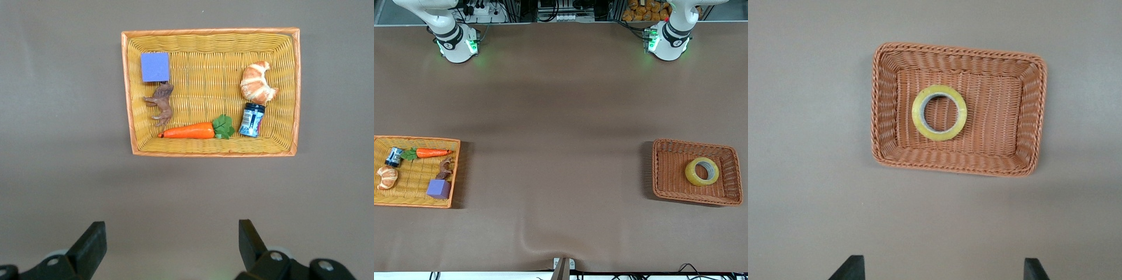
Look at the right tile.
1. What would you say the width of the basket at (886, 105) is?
About 34.9 centimetres, judging by the image.
